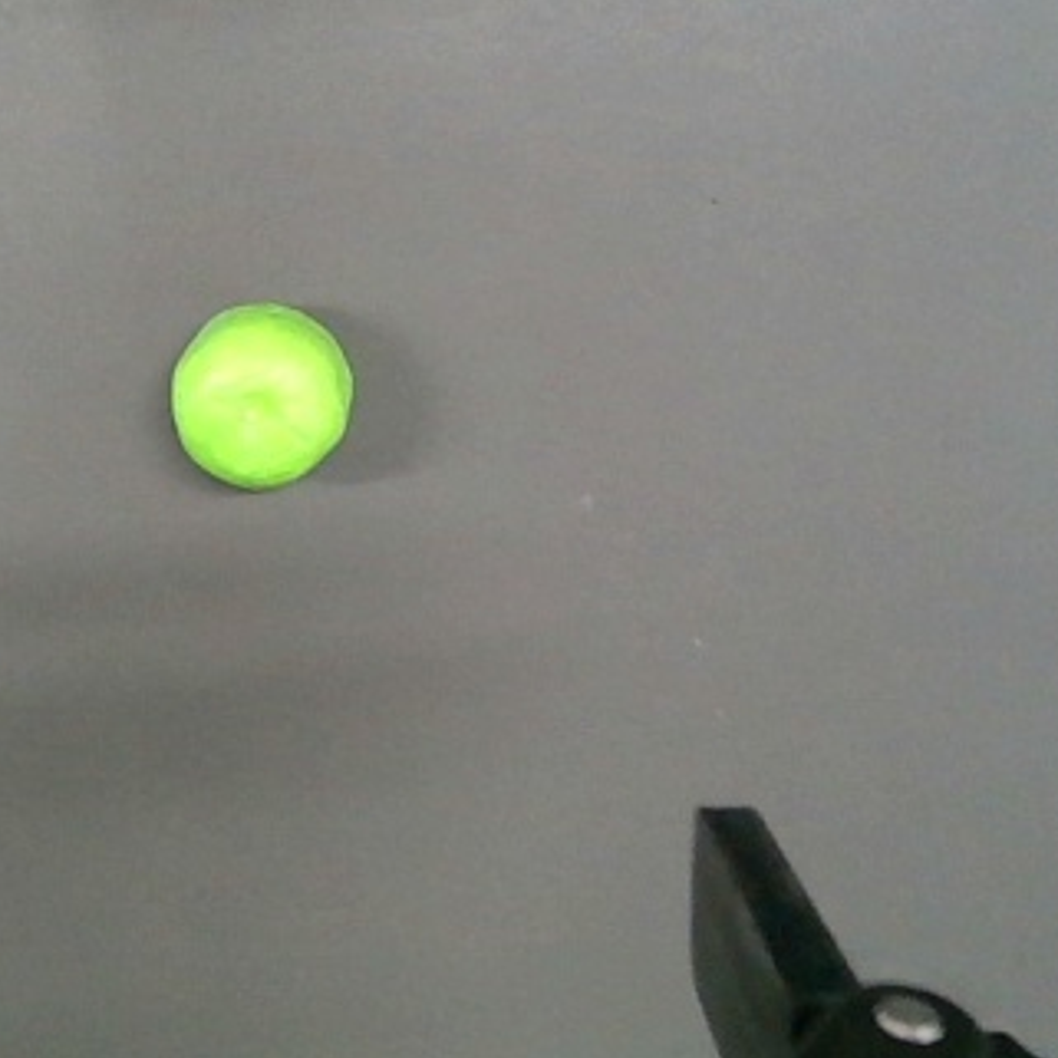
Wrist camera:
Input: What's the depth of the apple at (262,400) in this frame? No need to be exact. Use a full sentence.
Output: The range from the camera to the apple at (262,400) is 516 millimeters.
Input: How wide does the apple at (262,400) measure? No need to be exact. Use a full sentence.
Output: A grasp on the apple at (262,400) requires a jaw opening of about 78 millimeters.
